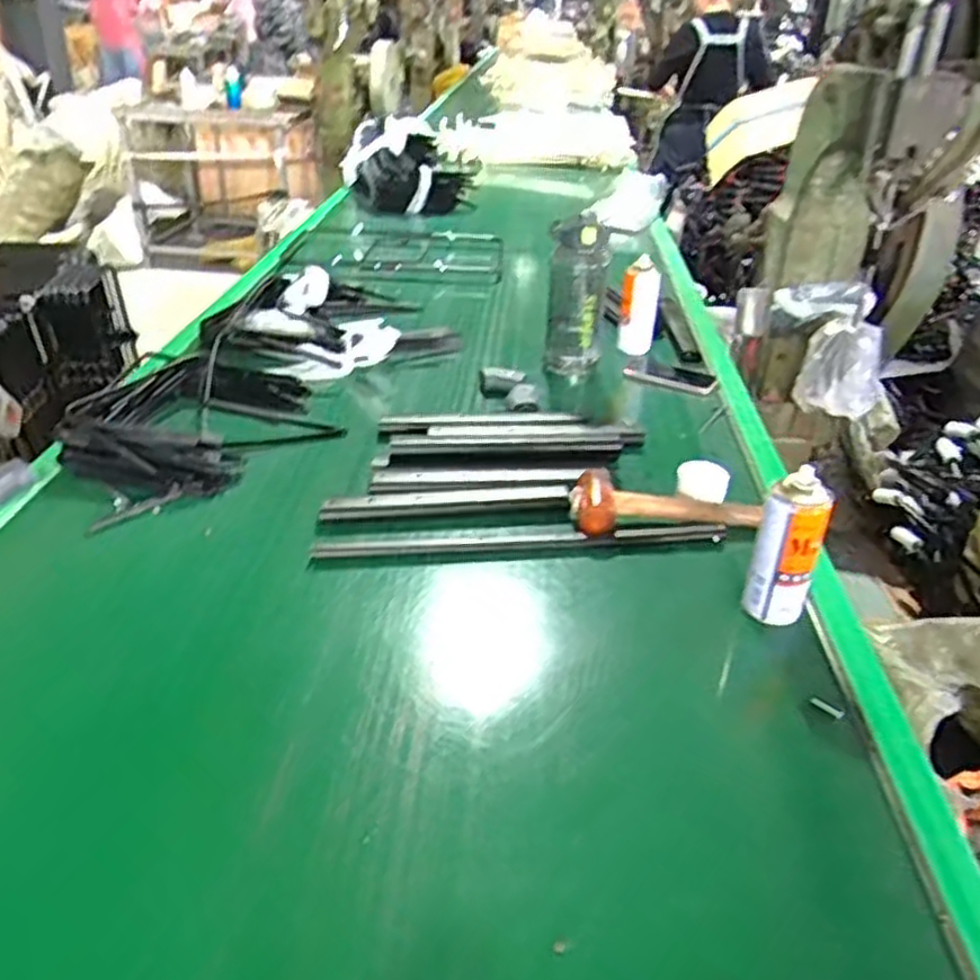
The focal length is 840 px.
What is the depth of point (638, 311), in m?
1.591
